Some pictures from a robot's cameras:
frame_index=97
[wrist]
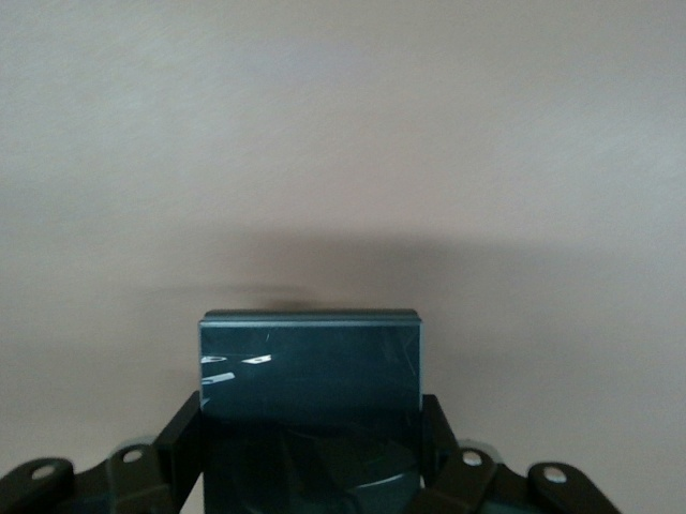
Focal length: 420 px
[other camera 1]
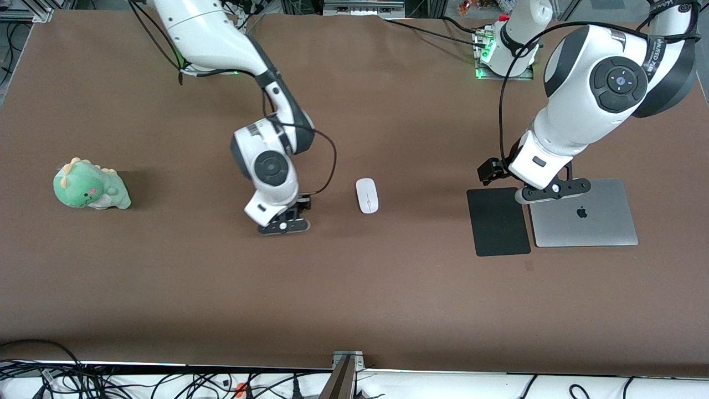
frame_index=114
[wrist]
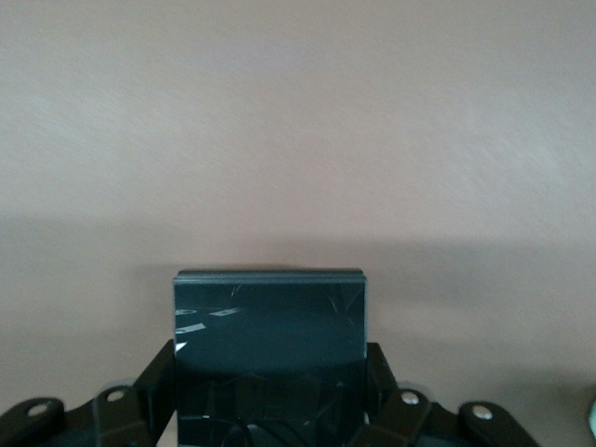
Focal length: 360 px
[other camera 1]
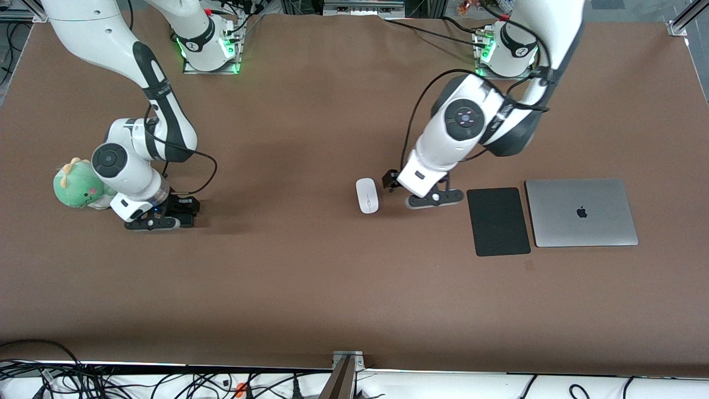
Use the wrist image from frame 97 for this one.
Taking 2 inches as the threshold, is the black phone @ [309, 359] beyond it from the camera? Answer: Yes
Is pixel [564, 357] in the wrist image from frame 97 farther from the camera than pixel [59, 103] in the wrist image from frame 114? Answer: Yes
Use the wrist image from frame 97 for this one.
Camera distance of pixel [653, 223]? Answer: 8.1 inches
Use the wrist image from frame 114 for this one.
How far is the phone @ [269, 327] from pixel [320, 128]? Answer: 3.8 inches
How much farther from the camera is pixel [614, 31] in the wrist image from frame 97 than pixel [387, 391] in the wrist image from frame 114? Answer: 2.8 inches
